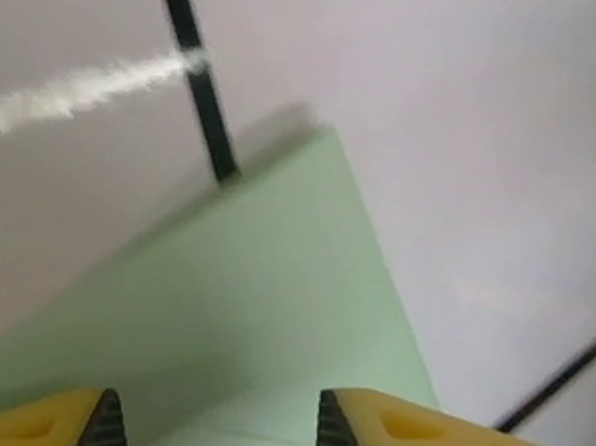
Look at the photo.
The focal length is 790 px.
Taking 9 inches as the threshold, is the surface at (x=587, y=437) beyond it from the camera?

no

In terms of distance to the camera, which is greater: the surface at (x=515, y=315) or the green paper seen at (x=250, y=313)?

the surface at (x=515, y=315)

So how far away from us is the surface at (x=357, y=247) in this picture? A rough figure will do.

roughly 5 inches

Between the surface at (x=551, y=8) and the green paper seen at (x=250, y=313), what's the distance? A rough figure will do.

roughly 3 inches

